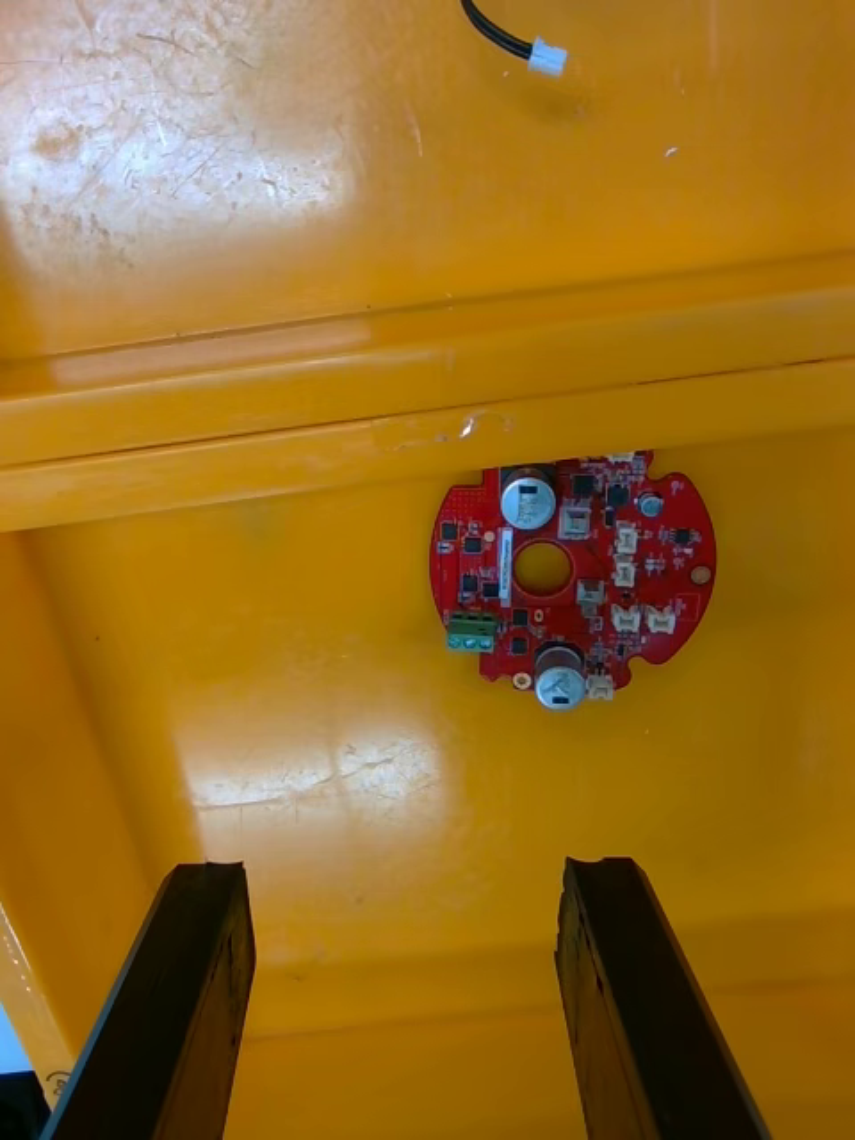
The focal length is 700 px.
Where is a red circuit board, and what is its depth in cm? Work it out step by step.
Pixel: (672, 567)
Edges: (434, 593), (714, 564)
Apparent size = sqrt((714 - 434)^2 + (593 - 564)^2) = 281 px
True size: about 9.1 cm
Distance from the camera = focal length * true size / apparent size = 700 * 9.1 / 281 = 22.7 cm
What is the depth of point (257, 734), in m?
0.264
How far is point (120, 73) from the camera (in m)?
0.188
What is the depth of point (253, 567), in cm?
23.9
